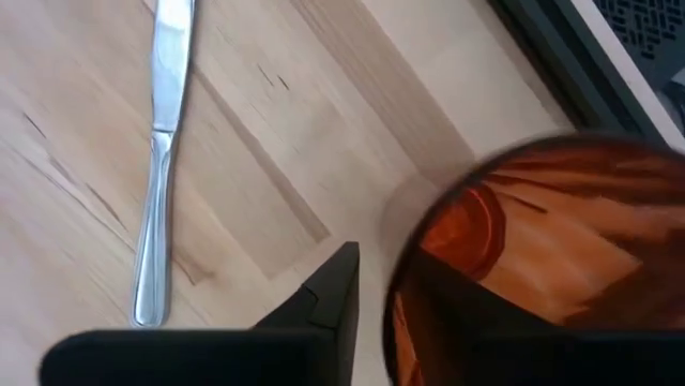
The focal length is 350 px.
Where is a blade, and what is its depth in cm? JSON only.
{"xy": [169, 38], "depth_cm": 17.7}
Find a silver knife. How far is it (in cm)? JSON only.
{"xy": [165, 124], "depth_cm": 18.2}
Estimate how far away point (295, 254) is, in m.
0.191
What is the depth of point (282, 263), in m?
0.192
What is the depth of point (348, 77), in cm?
18.1
